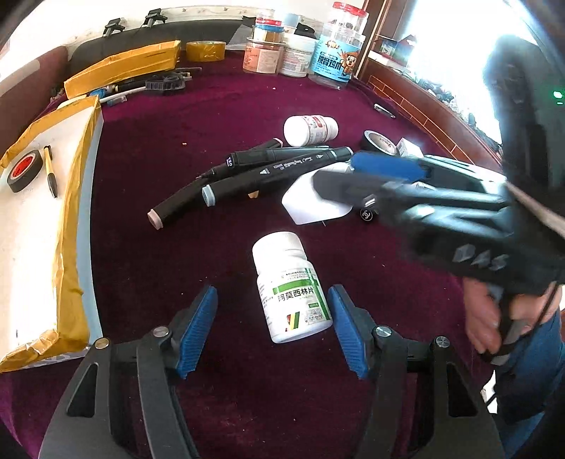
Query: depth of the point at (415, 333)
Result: The point at (415, 333) sits about 130 mm away.
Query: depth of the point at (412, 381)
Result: The point at (412, 381) sits about 107 mm away.
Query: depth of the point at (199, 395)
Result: The point at (199, 395) sits about 86 mm away.
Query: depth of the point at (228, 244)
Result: The point at (228, 244) sits about 144 mm away.
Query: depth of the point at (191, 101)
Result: The point at (191, 101) sits about 254 mm away.
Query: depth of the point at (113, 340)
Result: The point at (113, 340) sits about 89 mm away.
